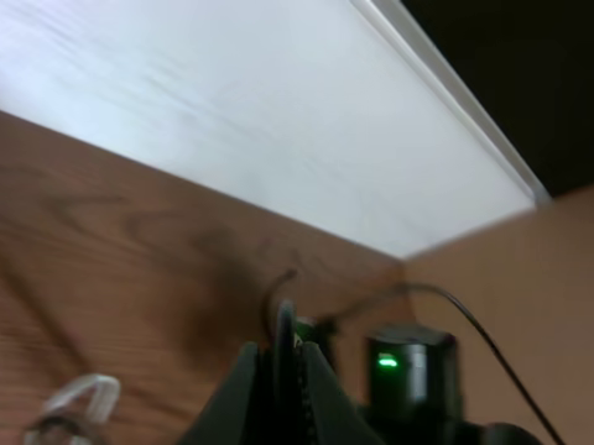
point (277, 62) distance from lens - 44.4 cm
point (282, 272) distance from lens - 71.6 cm
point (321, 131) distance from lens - 57.0 cm
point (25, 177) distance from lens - 43.5 cm
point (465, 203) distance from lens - 87.1 cm
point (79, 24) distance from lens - 36.5 cm
